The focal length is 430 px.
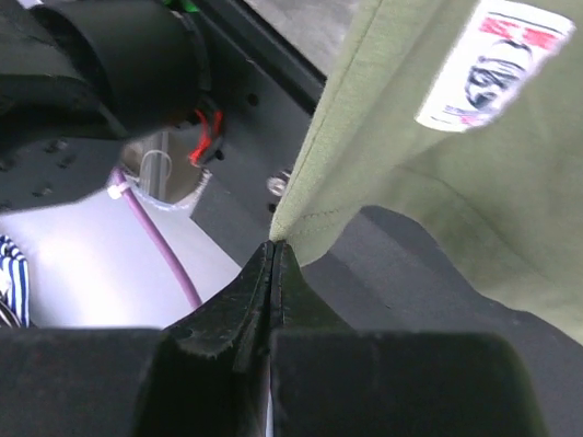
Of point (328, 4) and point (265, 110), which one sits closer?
point (328, 4)

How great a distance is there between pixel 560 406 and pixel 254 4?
22.9cm

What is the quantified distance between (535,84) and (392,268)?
103mm

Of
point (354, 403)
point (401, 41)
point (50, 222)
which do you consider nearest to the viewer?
point (354, 403)

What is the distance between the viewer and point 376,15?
0.13 metres

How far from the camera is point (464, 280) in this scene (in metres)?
0.19

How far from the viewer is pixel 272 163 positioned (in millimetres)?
210

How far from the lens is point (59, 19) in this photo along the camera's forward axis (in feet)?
0.50

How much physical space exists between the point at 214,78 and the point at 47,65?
94 millimetres

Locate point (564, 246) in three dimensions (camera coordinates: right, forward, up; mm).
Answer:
(106, 165, -11)

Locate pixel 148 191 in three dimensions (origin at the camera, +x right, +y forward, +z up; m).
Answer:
(-0.093, 0.278, 0.018)

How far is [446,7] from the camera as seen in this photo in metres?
0.14

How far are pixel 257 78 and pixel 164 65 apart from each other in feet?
0.13

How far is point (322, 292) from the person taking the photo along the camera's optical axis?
240 mm

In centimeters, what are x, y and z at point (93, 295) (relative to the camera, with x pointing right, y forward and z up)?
(-18.6, 40.4, -7.2)

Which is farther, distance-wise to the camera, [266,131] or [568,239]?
[266,131]

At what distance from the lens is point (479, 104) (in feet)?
0.49

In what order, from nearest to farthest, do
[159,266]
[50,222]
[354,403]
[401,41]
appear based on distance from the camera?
[354,403], [401,41], [159,266], [50,222]

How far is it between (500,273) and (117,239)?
0.27m

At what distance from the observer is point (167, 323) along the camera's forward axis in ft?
1.16

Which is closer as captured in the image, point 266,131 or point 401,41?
point 401,41

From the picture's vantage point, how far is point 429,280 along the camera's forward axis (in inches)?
8.00

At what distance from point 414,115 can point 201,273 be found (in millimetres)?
189
